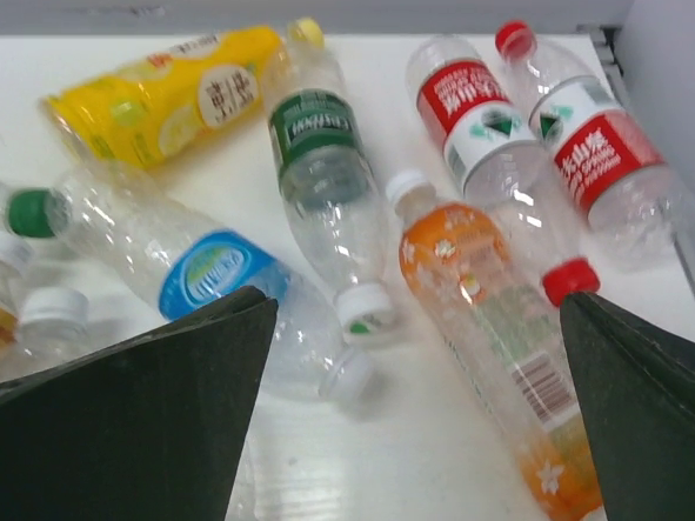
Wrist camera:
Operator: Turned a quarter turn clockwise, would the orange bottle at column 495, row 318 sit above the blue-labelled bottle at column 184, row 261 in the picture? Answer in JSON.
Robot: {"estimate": "no"}
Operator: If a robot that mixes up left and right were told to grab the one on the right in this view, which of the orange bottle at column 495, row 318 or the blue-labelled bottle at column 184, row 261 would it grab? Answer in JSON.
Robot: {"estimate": "the blue-labelled bottle"}
